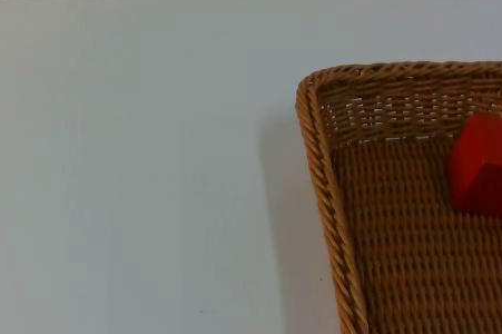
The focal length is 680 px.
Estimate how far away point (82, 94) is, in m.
0.62
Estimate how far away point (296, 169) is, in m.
0.55
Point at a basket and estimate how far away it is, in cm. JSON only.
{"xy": [423, 271], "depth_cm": 46.2}
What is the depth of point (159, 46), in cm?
66.4
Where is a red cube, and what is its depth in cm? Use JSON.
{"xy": [481, 166], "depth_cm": 45.2}
